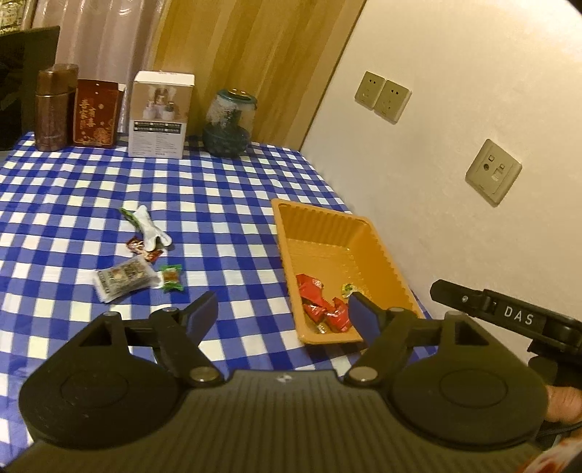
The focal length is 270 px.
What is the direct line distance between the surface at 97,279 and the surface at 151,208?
18.9 centimeters
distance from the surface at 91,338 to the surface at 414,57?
69.1 centimeters
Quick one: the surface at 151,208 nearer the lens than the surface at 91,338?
No
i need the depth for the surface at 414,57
47.2 centimeters
